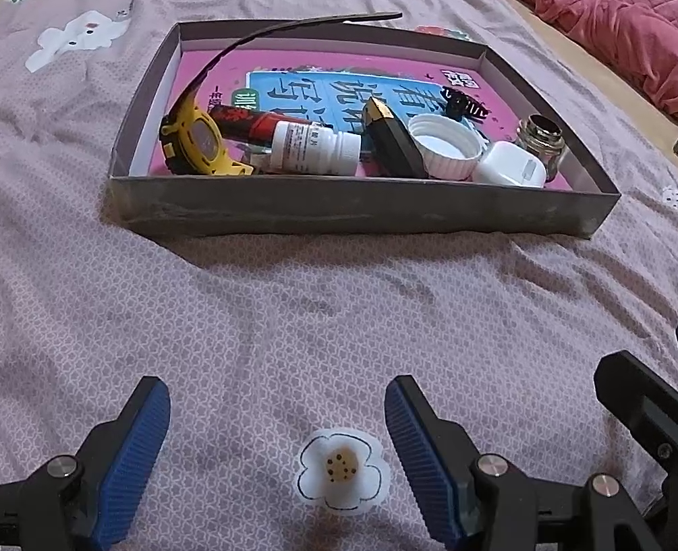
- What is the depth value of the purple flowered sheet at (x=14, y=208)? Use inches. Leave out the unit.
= 6.9
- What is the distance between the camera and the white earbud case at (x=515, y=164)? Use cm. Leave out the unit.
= 23.4
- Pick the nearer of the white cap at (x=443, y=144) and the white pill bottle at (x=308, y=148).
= white pill bottle
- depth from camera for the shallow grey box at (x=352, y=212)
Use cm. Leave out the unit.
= 20.2
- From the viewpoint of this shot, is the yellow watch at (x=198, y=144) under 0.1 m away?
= No
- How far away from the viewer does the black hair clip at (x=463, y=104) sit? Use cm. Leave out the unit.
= 29.6
